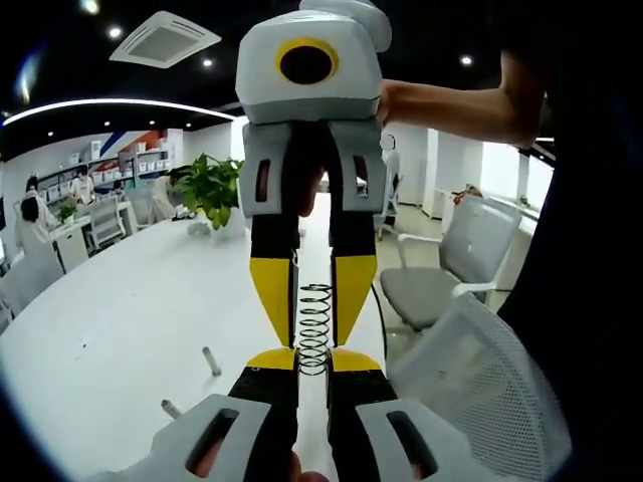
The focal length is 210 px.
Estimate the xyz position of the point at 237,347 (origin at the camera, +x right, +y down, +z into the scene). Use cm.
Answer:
(-13.4, 16.6, 31.8)

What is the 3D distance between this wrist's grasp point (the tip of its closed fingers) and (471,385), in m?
0.219

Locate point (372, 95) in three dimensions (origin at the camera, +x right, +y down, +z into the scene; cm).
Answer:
(2.9, -8.1, 8.6)

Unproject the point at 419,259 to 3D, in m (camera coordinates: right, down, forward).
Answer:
(1.288, 0.109, 2.425)

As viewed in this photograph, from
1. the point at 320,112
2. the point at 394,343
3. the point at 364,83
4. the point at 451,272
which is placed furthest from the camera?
the point at 394,343

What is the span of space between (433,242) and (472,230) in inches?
10.69

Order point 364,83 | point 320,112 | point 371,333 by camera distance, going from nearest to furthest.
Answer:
point 364,83 < point 320,112 < point 371,333

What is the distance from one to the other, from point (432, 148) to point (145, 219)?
5.282m

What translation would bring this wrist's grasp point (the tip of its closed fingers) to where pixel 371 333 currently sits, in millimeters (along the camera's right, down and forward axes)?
(98, 94, 244)

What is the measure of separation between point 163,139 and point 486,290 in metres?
7.479

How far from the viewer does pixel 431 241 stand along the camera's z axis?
1.143 metres

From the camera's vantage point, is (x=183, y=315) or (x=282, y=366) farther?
(x=183, y=315)

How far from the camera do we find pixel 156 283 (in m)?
0.470

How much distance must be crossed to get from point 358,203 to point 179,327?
16.35 inches

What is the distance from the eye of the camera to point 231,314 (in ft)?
1.300

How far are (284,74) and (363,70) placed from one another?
0.037 m

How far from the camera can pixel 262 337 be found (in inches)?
13.64

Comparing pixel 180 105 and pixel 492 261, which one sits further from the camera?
pixel 180 105

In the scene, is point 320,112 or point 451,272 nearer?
point 320,112

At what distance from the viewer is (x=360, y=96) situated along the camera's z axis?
87mm

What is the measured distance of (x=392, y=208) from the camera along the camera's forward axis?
300.6 cm

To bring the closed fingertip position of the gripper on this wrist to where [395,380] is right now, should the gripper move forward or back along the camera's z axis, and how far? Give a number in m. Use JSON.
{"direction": "forward", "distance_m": 0.141}

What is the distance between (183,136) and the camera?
5.484 m

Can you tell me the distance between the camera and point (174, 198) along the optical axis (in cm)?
132.3

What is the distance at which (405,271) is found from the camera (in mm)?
1132

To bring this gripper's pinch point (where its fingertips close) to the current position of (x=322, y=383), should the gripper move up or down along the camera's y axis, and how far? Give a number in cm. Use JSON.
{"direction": "down", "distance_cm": 13.4}

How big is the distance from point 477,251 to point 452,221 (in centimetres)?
28.9
